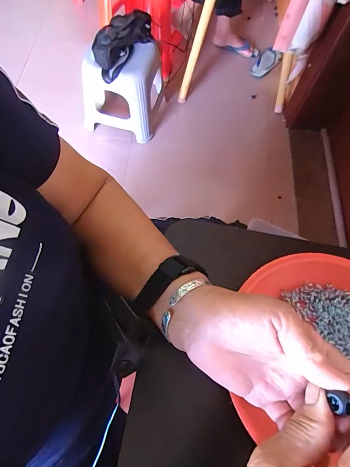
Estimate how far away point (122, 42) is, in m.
1.087
